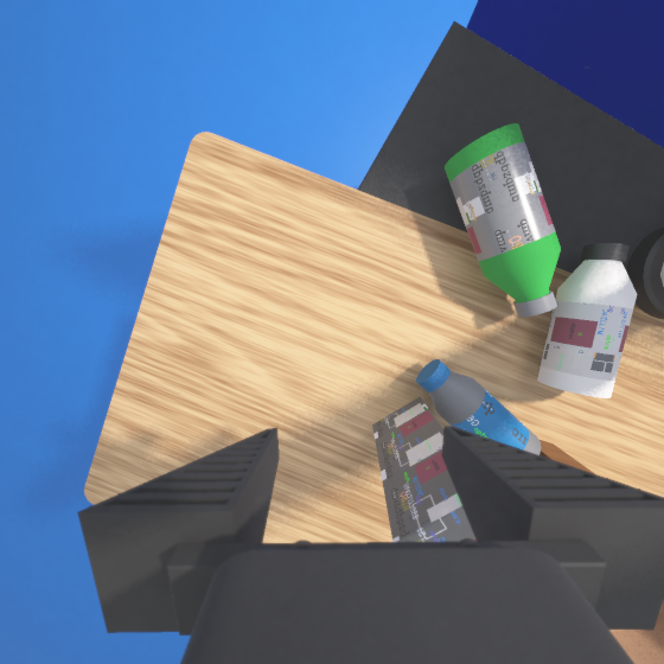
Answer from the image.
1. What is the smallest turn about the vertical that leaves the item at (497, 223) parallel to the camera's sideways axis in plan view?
68 degrees
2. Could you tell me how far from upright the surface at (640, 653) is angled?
18 degrees
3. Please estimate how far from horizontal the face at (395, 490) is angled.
90 degrees
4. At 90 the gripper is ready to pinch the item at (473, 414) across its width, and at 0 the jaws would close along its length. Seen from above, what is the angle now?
43 degrees
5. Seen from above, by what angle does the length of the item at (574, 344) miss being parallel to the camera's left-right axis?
82 degrees
